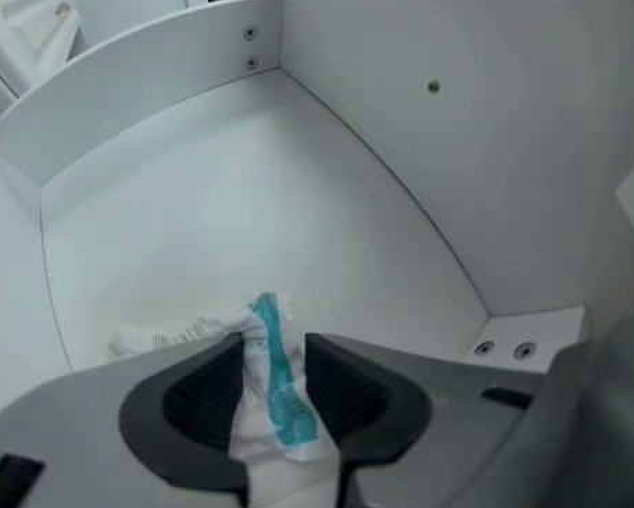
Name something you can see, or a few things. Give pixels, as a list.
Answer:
- drawer (246,195)

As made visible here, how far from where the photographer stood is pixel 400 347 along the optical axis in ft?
0.501

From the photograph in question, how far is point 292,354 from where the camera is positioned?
104mm

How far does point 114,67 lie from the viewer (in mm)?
85

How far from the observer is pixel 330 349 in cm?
8.0

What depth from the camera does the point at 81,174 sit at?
4.38 inches

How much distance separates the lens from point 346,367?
6.9cm
